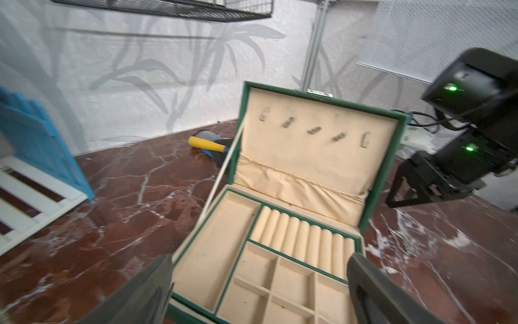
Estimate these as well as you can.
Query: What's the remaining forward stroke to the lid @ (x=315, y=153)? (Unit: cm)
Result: Roughly 20.1 cm.
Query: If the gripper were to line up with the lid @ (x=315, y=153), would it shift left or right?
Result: Right.
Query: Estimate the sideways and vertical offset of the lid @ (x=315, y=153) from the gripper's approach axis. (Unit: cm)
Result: 9.2 cm right; 3.2 cm down.
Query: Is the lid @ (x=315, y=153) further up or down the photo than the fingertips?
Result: Up.
